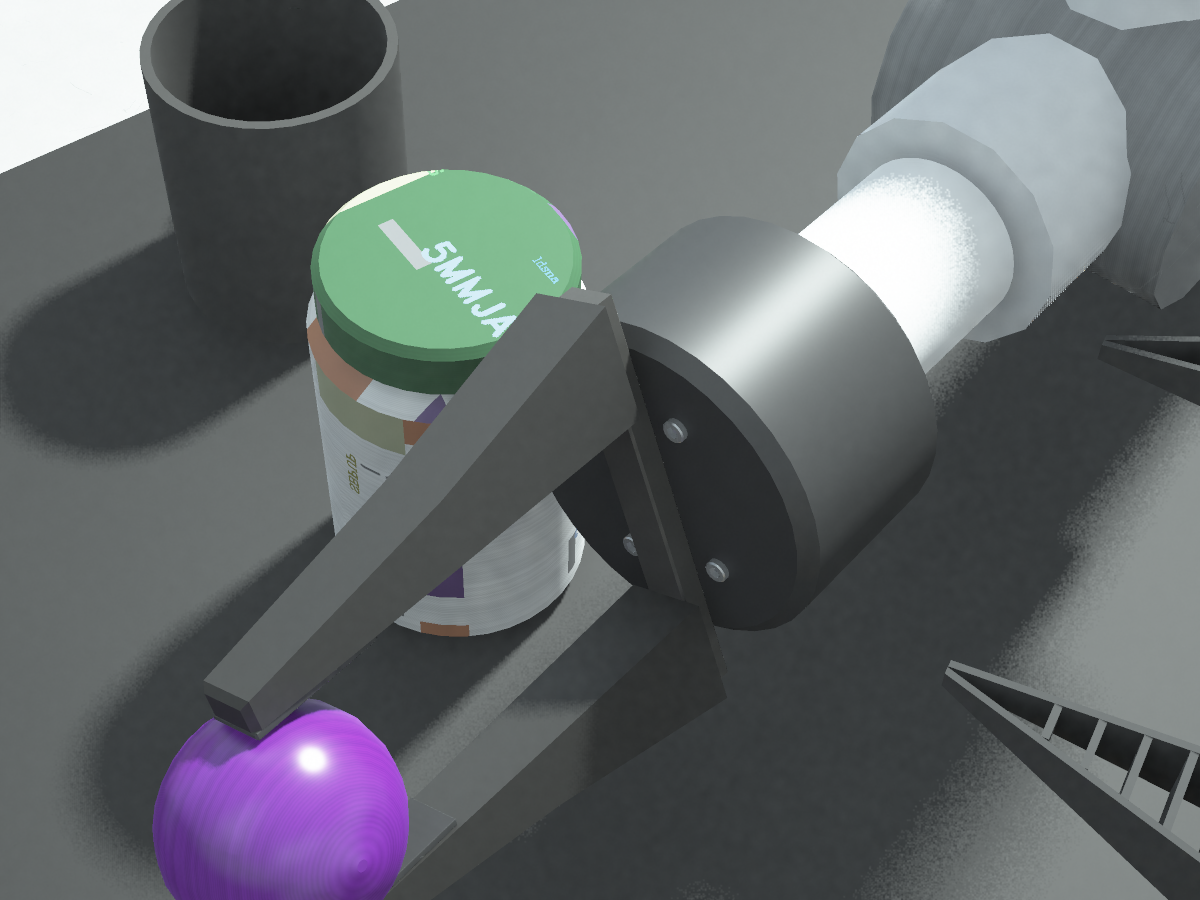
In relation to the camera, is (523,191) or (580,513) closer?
(580,513)

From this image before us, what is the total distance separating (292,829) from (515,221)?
181mm

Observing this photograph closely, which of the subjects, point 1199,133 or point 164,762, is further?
point 164,762

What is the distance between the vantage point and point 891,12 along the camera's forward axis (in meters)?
0.669

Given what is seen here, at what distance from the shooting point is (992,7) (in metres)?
0.436

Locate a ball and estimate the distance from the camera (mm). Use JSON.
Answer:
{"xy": [282, 812], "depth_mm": 295}

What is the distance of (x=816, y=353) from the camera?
35.0 cm

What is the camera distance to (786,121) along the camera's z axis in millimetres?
629

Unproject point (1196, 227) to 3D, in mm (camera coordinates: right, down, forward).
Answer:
(141, -53, 440)

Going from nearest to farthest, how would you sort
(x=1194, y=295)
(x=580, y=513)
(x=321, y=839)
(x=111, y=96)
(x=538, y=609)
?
(x=321, y=839), (x=580, y=513), (x=538, y=609), (x=1194, y=295), (x=111, y=96)

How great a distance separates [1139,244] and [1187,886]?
16.9 cm

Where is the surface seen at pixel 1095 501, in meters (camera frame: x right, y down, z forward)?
(0.141, 0.015, 0.528)

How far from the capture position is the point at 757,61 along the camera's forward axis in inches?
25.56

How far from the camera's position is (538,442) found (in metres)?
0.331

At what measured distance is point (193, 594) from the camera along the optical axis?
1.639 ft

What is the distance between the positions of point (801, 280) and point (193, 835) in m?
0.153

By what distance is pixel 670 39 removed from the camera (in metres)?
0.656
